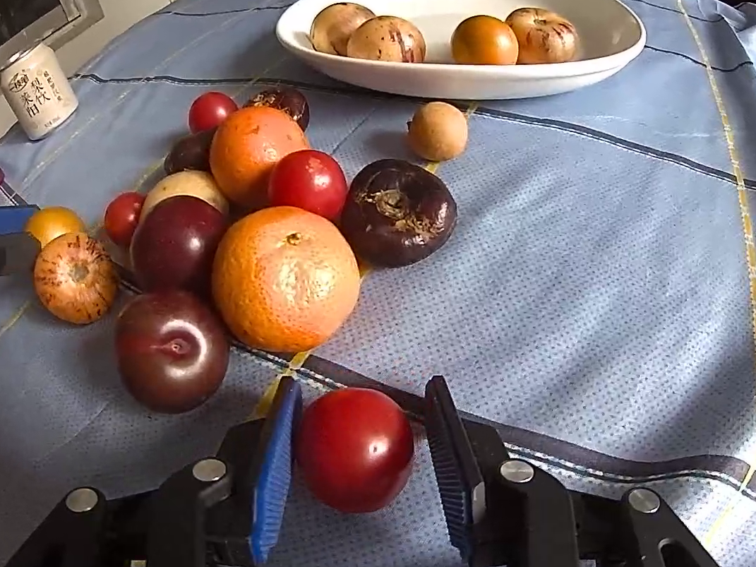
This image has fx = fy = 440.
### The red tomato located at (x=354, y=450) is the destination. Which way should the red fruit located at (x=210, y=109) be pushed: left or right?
right

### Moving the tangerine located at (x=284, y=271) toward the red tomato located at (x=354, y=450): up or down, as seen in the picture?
down

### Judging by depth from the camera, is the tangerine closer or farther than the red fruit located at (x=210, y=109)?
closer

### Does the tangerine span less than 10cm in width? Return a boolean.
true

